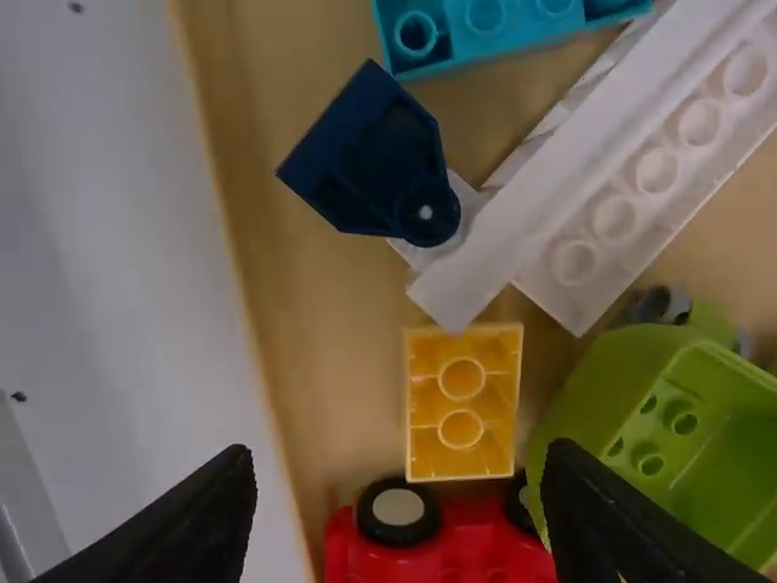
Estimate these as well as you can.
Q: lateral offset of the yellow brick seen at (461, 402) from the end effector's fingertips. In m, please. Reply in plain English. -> The side offset from the fingertips to the yellow brick seen at (461, 402) works out to 0.018 metres right.
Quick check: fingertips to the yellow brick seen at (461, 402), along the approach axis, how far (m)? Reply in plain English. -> In the gripper's forward direction, the gap from the tips to the yellow brick seen at (461, 402) measures 0.041 metres.
